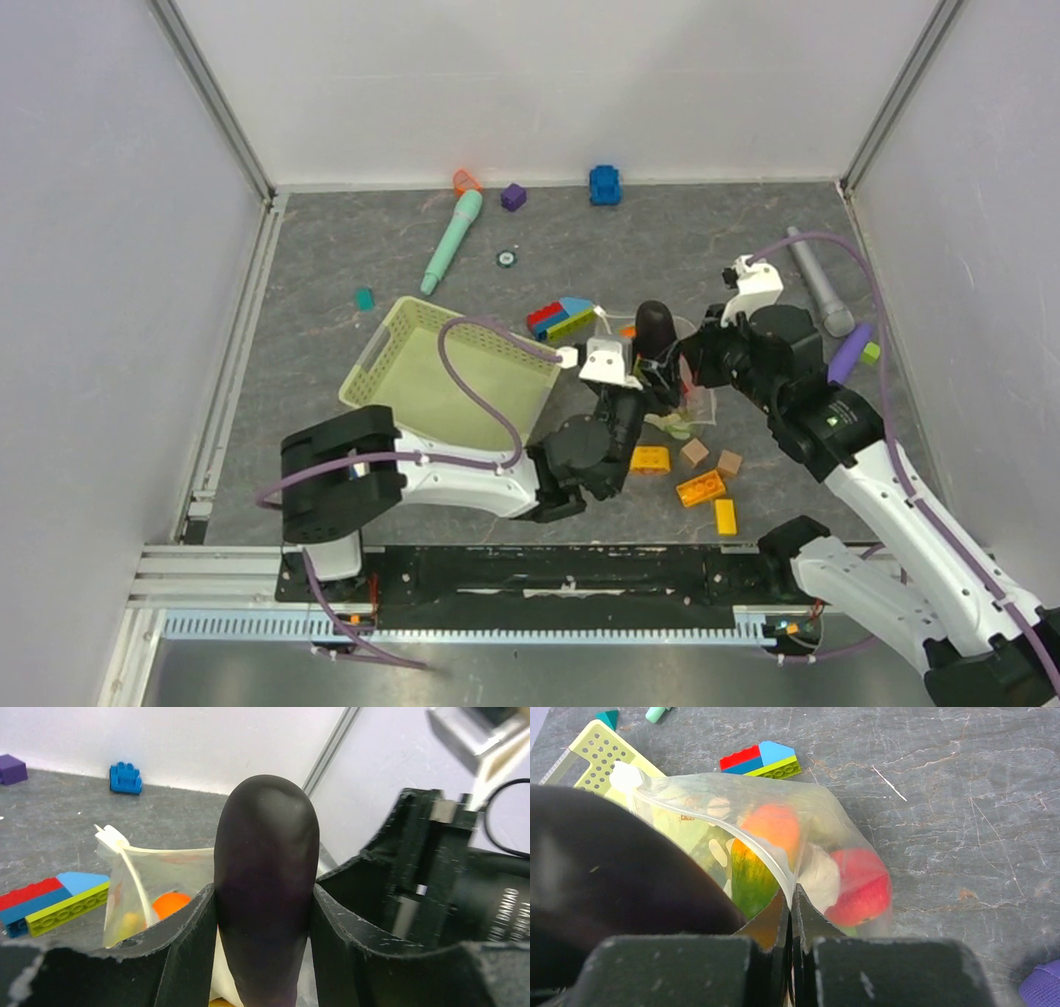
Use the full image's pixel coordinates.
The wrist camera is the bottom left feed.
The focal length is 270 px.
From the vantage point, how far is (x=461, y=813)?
0.106 metres

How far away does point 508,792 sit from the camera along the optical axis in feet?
1.432

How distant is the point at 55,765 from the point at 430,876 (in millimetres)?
678

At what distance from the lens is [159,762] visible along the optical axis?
609 millimetres

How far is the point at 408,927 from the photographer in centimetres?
12.4

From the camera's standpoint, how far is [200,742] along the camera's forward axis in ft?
2.027

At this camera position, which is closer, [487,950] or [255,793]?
[487,950]

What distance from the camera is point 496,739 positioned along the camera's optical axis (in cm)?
11.6

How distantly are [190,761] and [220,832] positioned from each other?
0.585 metres

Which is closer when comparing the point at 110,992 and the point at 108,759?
the point at 110,992

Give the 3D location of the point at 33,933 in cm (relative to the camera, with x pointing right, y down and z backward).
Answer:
(-26.8, 8.6, -30.4)

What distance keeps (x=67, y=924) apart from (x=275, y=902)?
0.339 meters

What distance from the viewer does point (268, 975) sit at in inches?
5.16

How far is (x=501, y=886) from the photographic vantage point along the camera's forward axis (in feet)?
0.369

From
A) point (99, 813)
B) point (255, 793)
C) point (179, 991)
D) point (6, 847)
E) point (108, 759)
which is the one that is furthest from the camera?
point (108, 759)

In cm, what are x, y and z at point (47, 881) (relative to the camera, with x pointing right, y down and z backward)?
(-27.1, 2.9, -32.7)

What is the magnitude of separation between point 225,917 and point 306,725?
0.683 metres

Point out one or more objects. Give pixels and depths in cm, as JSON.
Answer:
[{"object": "eggplant", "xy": [265, 832], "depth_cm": 10.6}]
